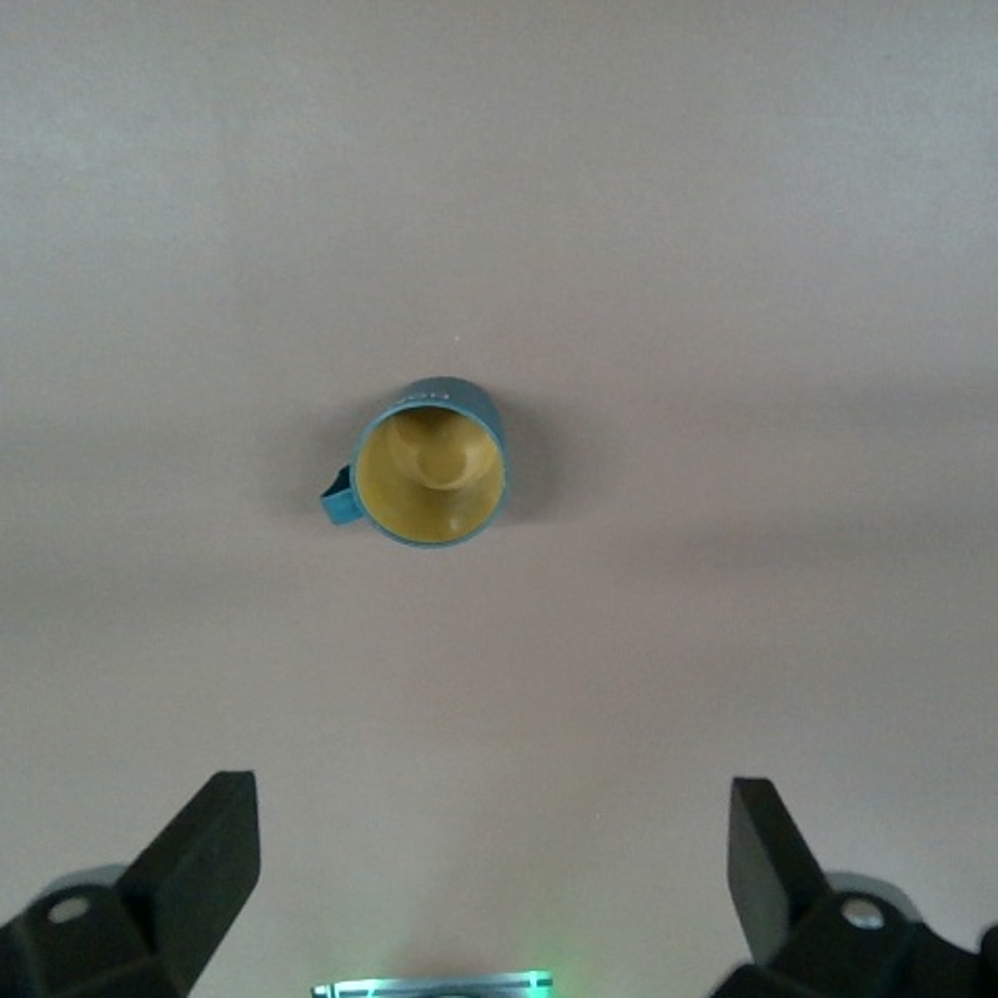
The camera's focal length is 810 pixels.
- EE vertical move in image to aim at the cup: up
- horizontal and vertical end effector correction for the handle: 10.7 cm left; 2.8 cm up
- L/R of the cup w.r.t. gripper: left
